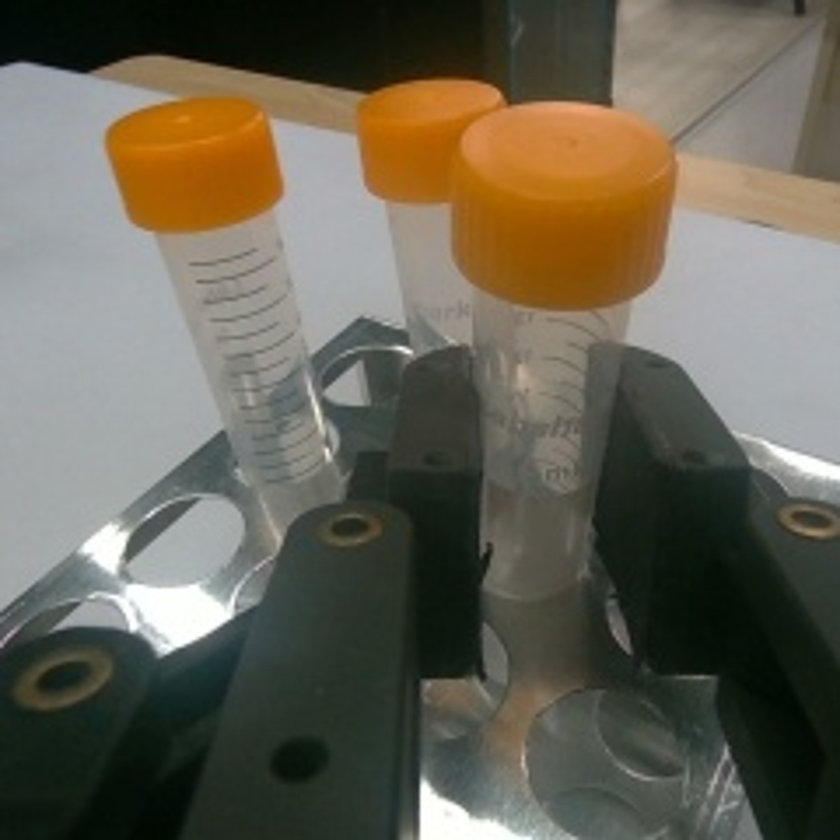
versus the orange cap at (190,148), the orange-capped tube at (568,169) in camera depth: closer
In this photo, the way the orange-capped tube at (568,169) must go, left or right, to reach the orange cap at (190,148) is left.
